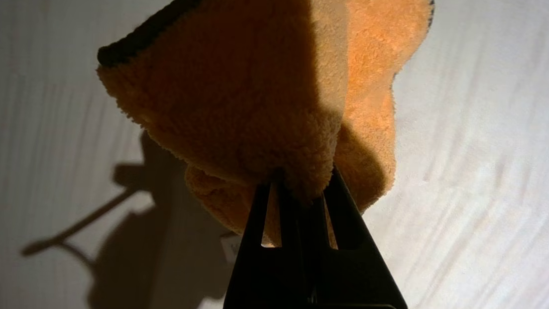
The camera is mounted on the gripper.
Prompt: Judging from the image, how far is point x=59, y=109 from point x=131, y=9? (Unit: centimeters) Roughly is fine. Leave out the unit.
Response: 8

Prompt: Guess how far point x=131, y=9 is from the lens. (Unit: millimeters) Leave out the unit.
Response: 205

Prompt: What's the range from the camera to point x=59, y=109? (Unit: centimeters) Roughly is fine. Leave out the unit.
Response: 22

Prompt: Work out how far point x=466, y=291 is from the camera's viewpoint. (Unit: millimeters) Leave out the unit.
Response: 283

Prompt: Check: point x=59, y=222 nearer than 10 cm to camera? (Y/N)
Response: N.

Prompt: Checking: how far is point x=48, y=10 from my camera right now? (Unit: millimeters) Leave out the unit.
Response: 200

